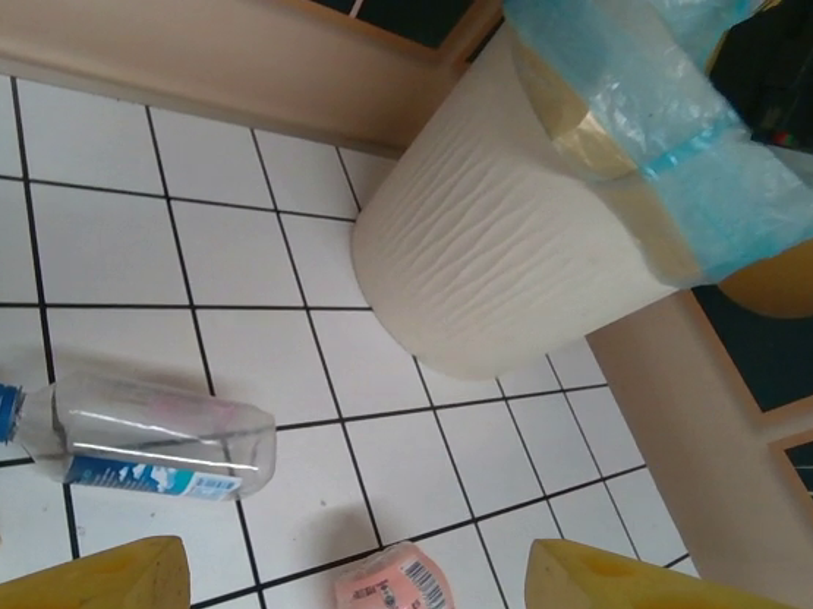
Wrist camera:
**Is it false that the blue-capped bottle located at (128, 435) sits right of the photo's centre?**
yes

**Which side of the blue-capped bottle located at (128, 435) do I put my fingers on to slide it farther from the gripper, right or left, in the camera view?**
right

